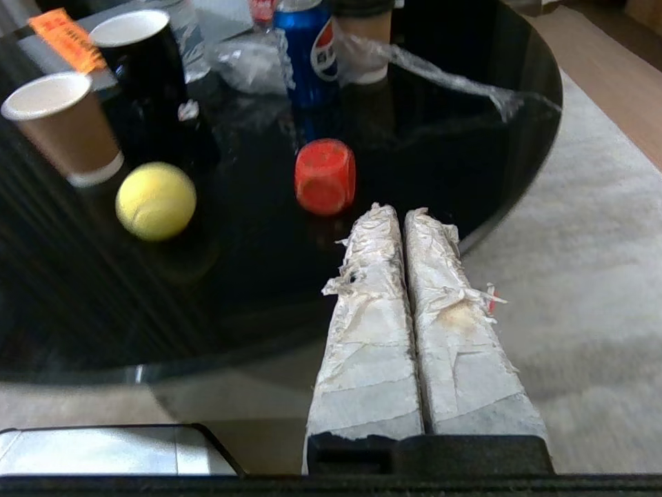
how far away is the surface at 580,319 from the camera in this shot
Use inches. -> 30.4in.
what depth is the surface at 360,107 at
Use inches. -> 20.9in.
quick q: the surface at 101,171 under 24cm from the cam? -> No.
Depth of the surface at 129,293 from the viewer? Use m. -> 0.391m.
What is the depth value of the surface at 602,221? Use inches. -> 36.0in.
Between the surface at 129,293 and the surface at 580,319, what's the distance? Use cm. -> 74.0cm.
